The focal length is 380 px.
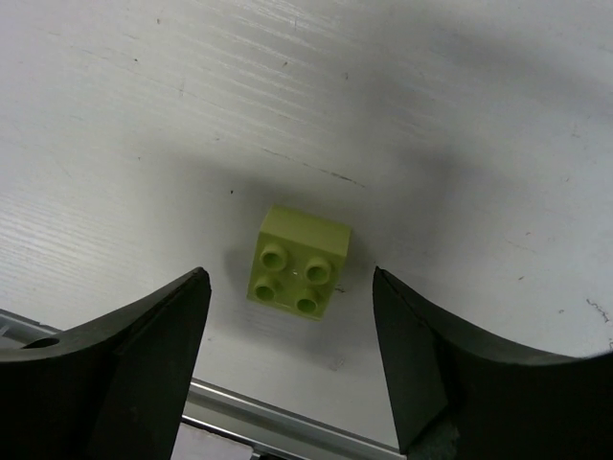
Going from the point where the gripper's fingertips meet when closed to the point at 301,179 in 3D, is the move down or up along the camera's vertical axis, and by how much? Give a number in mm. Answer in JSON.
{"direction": "up", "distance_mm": 37}

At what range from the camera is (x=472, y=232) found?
13.5cm

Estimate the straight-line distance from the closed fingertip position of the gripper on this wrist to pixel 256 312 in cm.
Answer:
4.1

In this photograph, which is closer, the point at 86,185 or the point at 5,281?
the point at 86,185

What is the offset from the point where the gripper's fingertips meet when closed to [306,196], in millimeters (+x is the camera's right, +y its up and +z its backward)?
(6, 31, 10)

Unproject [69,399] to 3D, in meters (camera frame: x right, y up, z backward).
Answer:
(-0.039, -0.027, -0.061)

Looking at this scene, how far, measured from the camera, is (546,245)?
133mm

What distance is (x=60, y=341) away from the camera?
77mm

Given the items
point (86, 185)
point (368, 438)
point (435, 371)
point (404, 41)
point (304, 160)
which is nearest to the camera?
point (435, 371)

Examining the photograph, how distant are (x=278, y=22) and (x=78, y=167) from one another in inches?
3.93

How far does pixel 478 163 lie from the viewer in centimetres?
12.1

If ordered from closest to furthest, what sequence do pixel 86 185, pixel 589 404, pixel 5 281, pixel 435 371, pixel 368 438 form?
1. pixel 589 404
2. pixel 435 371
3. pixel 86 185
4. pixel 5 281
5. pixel 368 438

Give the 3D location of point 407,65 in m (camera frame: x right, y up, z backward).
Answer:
(0.029, 0.049, -0.108)

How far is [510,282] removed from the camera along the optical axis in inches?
5.70

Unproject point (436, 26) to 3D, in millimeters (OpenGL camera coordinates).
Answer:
(35, 57, -102)

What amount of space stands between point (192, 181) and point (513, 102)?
4.42 inches

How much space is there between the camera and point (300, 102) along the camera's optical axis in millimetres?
120

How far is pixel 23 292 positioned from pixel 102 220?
0.287 feet

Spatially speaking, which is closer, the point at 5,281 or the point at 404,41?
the point at 404,41

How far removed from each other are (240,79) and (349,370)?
0.481ft

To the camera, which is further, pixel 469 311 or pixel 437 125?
pixel 469 311

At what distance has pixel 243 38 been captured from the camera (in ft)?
0.368

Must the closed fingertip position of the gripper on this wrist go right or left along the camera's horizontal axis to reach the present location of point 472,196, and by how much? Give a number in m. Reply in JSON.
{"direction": "right", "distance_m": 0.063}

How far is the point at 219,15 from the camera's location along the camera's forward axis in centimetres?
11.0

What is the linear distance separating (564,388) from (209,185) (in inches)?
4.97

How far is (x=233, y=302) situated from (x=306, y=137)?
9.1 cm

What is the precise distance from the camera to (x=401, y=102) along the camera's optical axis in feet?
0.376
